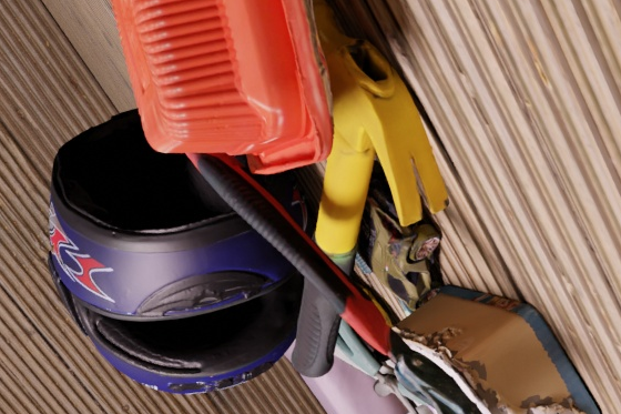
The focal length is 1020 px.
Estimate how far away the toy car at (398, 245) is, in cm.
68.8
